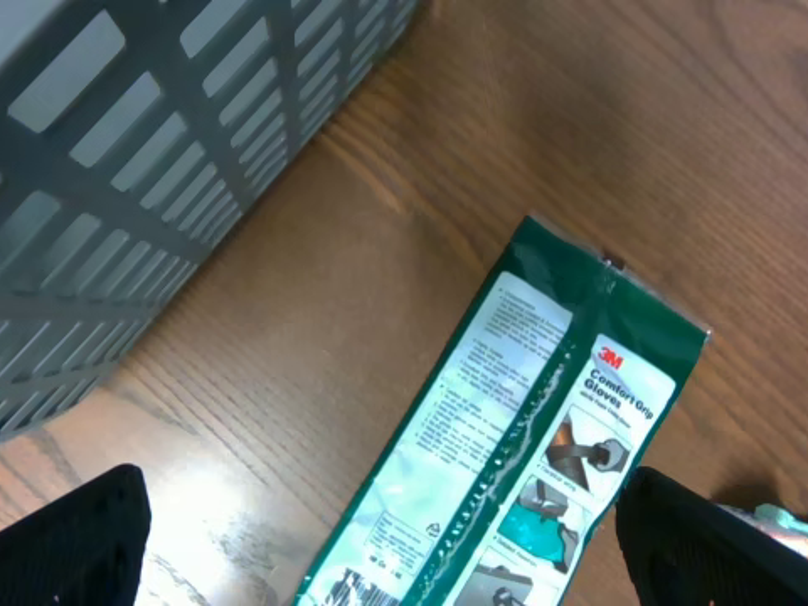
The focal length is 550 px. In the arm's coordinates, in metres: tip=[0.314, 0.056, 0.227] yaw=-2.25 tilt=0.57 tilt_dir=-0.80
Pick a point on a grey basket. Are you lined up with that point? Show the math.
Grey basket: at (32, 224)
Spot straight below the gripper: (346, 403)
Error right in the image ≈ -0.078 m
Error up in the image ≈ 0.054 m
Image right, in the arm's axes = (cos(yaw), sin(yaw)) = (cos(-2.25), sin(-2.25)) = (-0.628, -0.778)
Image up, in the arm's axes = (-sin(yaw), cos(yaw)) = (0.778, -0.628)
Move = error right × image right + error up × image up = -0.078 × (-0.628, -0.778) + 0.054 × (0.778, -0.628) = (0.091, 0.027) m
Goal = tip + move = (0.314, 0.056) + (0.091, 0.027) = (0.405, 0.083) m
Distance to move = √(0.091² + 0.027²) = 0.095 m
Lined up (within 0.02 m)? 0.095 ≥ 0.02, so no
